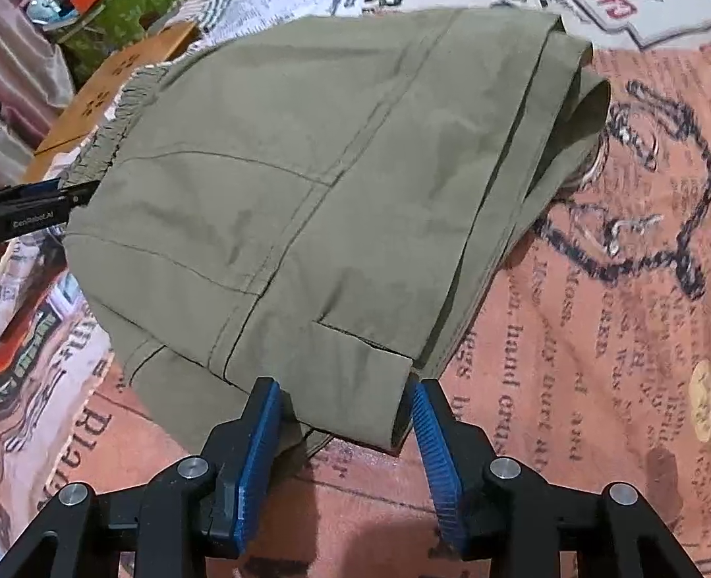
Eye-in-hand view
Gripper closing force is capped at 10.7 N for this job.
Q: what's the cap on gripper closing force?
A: 10.7 N
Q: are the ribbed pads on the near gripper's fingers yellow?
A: No, they're blue.
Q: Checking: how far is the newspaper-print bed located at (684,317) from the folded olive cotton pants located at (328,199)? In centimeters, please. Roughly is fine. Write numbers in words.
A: Nineteen centimetres
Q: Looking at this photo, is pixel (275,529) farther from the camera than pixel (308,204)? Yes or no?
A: No
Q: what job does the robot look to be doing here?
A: Handling or folding a garment
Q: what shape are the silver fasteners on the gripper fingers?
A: They are round.
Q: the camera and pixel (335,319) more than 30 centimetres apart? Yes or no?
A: No
